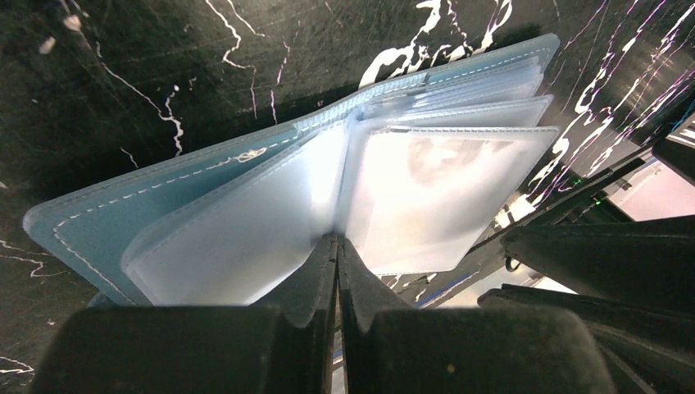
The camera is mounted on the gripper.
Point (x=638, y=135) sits 12.7 inches from the camera.
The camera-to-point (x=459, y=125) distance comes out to 4.3 inches.
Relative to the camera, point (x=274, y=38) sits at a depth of 2.9 inches.
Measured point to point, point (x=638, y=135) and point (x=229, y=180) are 15.2 inches apart.
